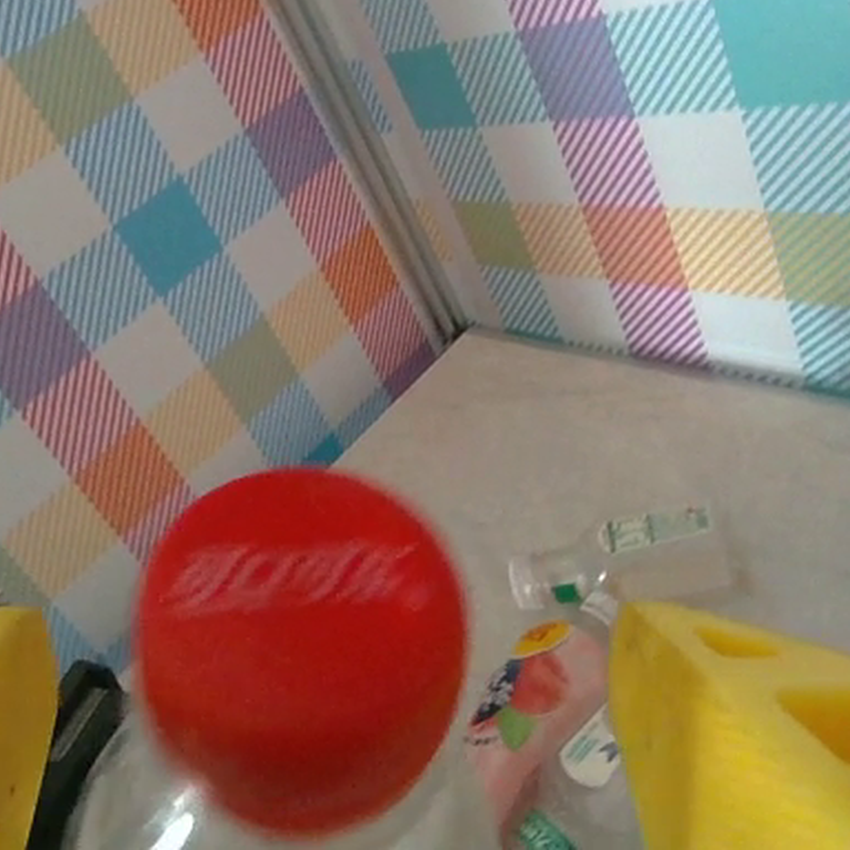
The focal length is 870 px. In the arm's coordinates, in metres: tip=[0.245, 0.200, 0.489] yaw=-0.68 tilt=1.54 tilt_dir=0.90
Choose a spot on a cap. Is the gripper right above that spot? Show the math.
Cap: at (302, 640)
Where the gripper would land: (394, 750)
Offset right in the picture ≈ -0.007 m
Offset up in the picture ≈ 0.011 m
Picture right, in the arm's axes = (cos(yaw), sin(yaw)) = (cos(-0.68), sin(-0.68)) = (0.778, -0.629)
Picture up, in the arm's axes = (-sin(yaw), cos(yaw)) = (0.629, 0.778)
Move = offset right × picture right + offset up × picture up = -0.007 × (0.778, -0.629) + 0.011 × (0.629, 0.778) = (0.001, 0.013) m
New position = tip + move = (0.245, 0.200) + (0.001, 0.013) = (0.246, 0.213) m
Distance to move = √(0.001² + 0.013²) = 0.013 m
Lined up (within 0.02 m)? 0.013 < 0.02, so yes
